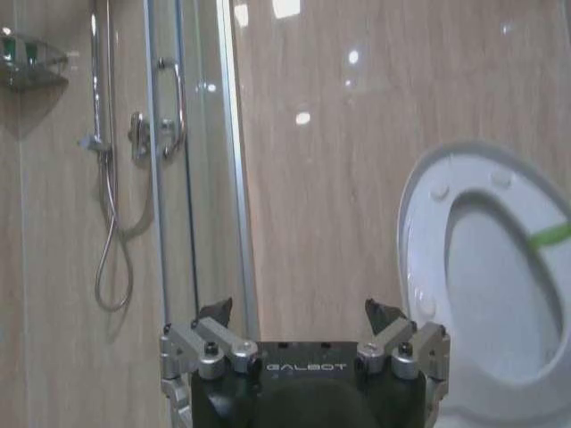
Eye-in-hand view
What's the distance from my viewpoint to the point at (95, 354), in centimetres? around 101.3 cm
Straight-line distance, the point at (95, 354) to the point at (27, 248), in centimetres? around 41.7 cm
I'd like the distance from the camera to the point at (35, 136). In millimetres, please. around 1131 mm
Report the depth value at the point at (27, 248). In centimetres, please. around 108.5 cm
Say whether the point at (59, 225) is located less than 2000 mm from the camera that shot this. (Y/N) Y
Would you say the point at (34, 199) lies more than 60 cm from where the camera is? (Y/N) Y
